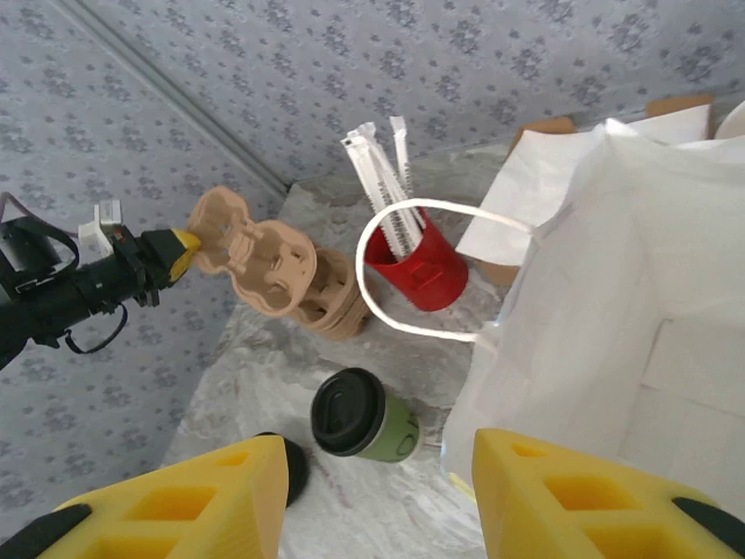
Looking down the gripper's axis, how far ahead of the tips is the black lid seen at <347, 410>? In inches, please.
10.9
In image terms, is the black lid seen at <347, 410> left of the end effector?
Yes
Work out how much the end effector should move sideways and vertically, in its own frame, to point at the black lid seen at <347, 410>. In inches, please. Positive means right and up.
-1.0, -9.2
